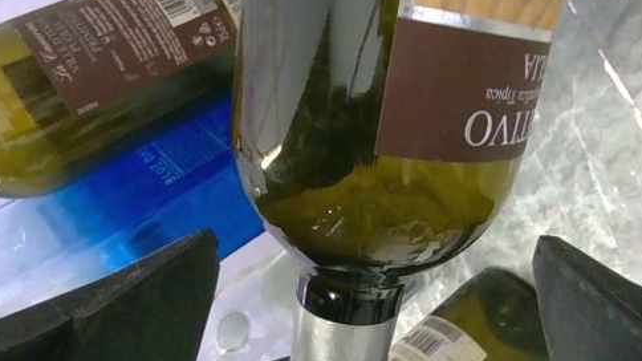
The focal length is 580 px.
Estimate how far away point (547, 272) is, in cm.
13.3
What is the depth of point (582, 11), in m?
0.220
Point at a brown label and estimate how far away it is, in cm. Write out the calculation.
Location: (466, 73)
Edge pixels: (451, 161), (473, 31)
Apparent size = sqrt((473 - 451)^2 + (161 - 31)^2) = 132 px
True size: about 2.7 cm
Depth = focal length * true size / apparent size = 580 * 2.7 / 132 = 11.9 cm
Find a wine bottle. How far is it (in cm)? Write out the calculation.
Location: (36, 96)
Edge pixels: (9, 21), (70, 180)
Apparent size = sqrt((70 - 9)^2 + (180 - 21)^2) = 170 px
True size: about 7.0 cm
Depth = focal length * true size / apparent size = 580 * 7.0 / 170 = 23.9 cm
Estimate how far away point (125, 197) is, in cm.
27.8
